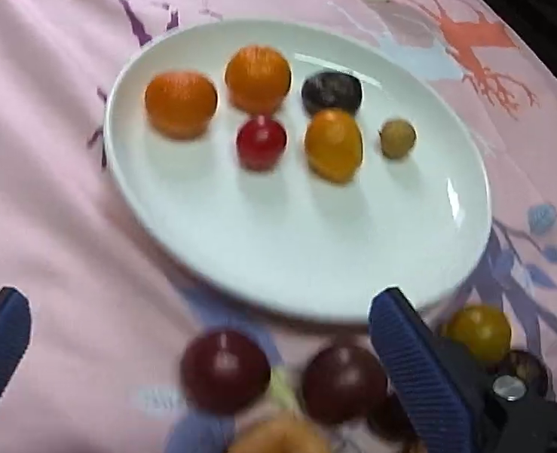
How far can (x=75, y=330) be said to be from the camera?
0.205 metres

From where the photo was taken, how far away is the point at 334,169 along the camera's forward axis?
286mm

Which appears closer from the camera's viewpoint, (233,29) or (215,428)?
(215,428)

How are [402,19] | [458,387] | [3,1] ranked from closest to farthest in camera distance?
[458,387] < [3,1] < [402,19]

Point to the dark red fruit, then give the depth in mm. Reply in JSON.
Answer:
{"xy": [225, 369], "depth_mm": 185}

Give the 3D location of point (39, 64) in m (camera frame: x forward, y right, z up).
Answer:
(0.297, -0.177, 0.119)

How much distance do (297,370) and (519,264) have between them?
19.1cm

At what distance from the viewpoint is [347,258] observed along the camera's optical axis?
26.9cm

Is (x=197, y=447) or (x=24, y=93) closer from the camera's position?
(x=197, y=447)

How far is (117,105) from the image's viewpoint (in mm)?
255

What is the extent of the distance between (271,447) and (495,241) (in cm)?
22.4

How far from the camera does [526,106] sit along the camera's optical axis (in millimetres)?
436

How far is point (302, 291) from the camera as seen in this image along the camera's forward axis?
0.801 ft

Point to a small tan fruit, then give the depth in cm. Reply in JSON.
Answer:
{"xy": [396, 139], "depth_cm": 30.9}

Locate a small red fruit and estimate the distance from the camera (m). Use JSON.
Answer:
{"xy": [261, 142], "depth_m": 0.273}

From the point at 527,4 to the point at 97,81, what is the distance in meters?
1.240

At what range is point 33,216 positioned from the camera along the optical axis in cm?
23.1

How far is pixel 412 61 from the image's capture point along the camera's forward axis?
1.407 ft

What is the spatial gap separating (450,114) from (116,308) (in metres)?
0.276

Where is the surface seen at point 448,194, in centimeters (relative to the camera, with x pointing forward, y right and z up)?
(31.4, 12.1, 2.0)

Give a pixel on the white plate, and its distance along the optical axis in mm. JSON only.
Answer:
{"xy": [274, 258], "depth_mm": 254}
